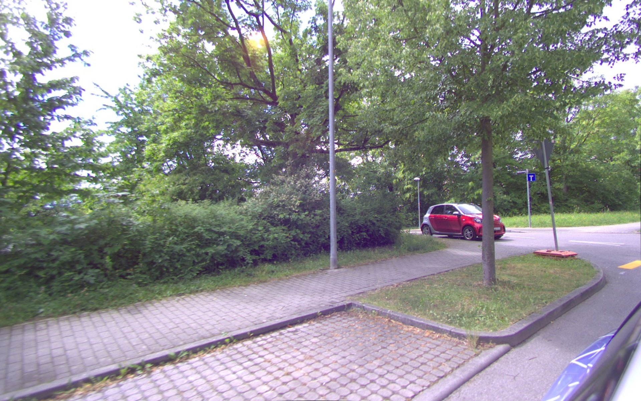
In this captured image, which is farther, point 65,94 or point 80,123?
point 80,123

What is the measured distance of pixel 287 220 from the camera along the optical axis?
8207mm

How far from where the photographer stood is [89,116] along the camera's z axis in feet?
26.6

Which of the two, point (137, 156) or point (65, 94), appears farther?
point (137, 156)

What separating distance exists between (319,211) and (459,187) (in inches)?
874

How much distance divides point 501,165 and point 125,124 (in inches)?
1077

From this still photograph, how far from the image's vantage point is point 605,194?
25682 millimetres

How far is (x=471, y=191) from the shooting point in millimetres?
26398

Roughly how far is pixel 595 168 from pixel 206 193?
29.2 meters

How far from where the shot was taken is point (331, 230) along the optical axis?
843 centimetres

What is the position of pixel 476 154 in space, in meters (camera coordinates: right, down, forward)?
(12.78, -3.21, 26.43)

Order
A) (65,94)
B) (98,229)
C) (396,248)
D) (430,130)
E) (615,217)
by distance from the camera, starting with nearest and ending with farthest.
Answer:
(430,130)
(98,229)
(65,94)
(396,248)
(615,217)

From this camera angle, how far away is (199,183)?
15.4 m

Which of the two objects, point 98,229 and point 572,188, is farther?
point 572,188

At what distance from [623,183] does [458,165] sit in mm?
11109

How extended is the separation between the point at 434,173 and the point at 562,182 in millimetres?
10330

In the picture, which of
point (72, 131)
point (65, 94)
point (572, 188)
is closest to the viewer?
point (65, 94)

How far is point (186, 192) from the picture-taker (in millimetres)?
14838

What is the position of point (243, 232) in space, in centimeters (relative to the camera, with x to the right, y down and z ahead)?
(-148, 70, 680)

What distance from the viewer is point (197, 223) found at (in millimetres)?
6262

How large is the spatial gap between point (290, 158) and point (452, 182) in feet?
62.2

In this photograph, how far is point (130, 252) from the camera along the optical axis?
567 centimetres

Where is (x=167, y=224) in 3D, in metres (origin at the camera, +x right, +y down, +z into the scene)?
(-2.84, 0.50, 6.32)
